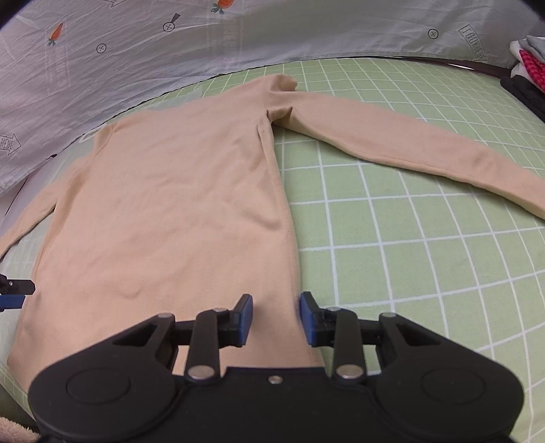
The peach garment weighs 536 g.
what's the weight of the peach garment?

536 g

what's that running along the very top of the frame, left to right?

It's a white fabric or sheet with small printed pictures on it.

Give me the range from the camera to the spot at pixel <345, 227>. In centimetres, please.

20.0cm.

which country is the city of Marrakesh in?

Marrakesh is in Morocco.

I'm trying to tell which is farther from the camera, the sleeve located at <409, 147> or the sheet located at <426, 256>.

The sleeve.

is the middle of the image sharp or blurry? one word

Sharp

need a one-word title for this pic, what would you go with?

Laundry

